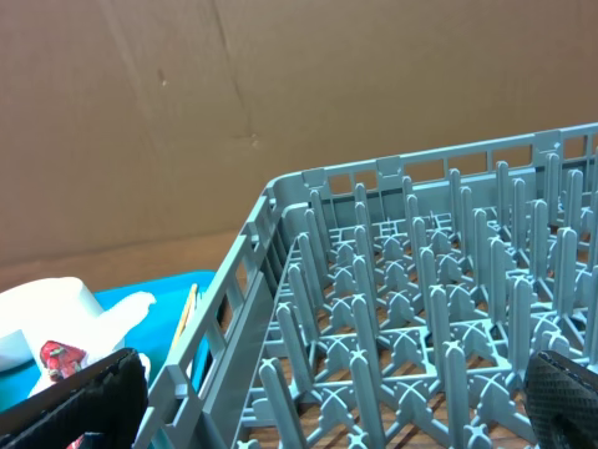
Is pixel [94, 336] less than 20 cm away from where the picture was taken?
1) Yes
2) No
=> 2
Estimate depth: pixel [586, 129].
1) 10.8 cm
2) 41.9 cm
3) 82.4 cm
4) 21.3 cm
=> 2
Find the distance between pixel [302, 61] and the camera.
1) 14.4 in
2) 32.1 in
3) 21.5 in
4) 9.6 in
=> 3
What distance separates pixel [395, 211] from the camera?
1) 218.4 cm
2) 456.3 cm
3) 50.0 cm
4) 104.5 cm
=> 3
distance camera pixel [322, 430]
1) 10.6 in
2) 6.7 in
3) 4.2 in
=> 1
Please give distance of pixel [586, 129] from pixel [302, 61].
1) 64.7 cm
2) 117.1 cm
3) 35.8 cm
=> 3
